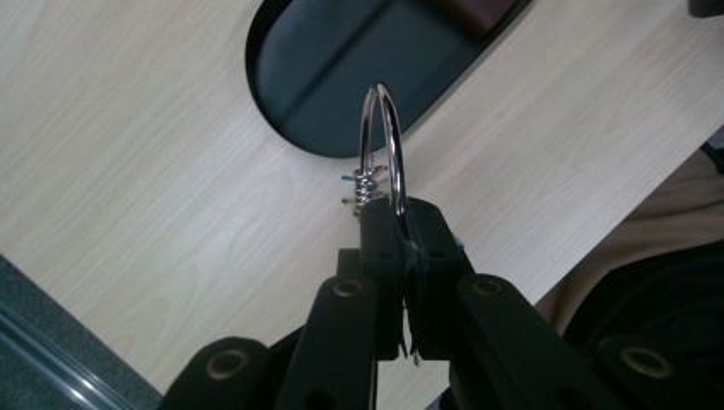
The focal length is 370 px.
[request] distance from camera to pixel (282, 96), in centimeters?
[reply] Approximately 32 centimeters.
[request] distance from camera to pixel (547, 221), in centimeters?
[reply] Approximately 34 centimeters.
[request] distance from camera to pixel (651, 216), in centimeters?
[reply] Approximately 39 centimeters.
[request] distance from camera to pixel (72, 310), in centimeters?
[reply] Approximately 34 centimeters.
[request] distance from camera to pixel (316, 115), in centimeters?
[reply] Approximately 33 centimeters.
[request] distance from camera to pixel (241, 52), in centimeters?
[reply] Approximately 32 centimeters.
